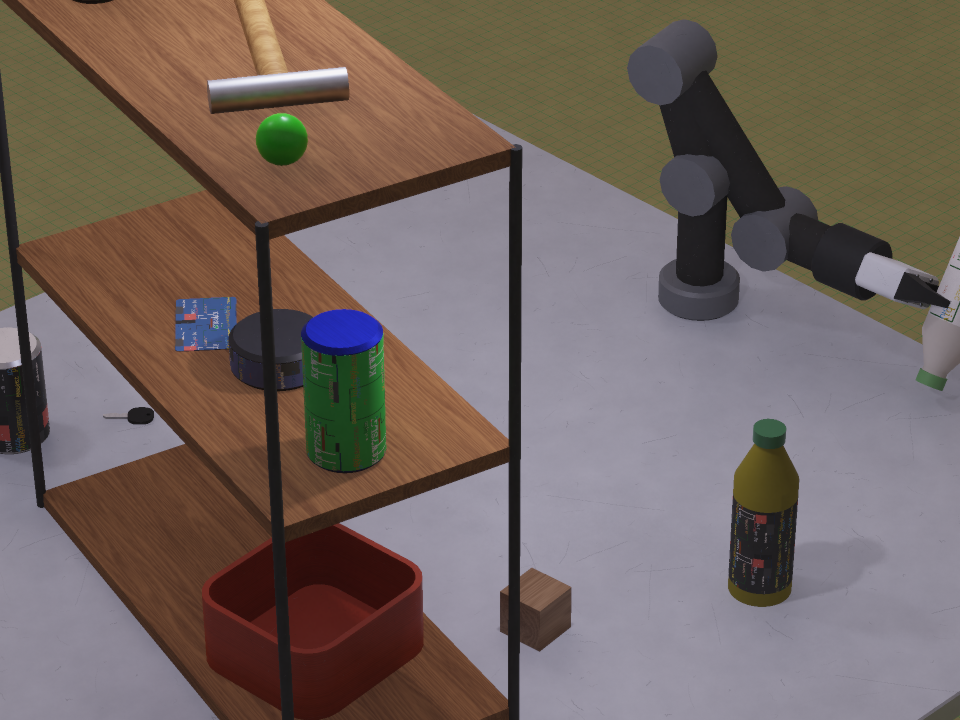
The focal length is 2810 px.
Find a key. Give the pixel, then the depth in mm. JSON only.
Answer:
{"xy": [134, 416], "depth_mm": 2887}

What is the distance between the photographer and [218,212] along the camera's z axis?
2.654m

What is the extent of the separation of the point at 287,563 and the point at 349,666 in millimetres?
163

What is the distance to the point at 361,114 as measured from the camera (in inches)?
87.49

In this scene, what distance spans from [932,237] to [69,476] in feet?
6.631

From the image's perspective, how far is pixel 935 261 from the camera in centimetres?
439.1

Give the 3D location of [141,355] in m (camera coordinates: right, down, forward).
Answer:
(-0.295, -0.004, 2.446)

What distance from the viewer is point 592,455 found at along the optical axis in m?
2.832

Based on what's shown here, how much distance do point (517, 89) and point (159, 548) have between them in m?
2.327

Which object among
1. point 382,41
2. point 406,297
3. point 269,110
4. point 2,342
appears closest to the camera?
point 269,110

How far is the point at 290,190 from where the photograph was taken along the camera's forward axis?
212.1 centimetres

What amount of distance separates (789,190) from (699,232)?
4.29 inches

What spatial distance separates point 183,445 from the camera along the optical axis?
2.822m

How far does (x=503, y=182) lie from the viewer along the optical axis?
3.301 metres

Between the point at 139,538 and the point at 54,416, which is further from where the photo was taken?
the point at 54,416

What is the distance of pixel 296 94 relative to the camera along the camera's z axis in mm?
2219

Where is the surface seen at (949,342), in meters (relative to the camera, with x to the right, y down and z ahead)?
(0.478, -0.018, 2.860)

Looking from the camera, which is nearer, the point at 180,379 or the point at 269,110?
the point at 269,110

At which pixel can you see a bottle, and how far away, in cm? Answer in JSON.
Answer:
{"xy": [764, 520], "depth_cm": 257.0}
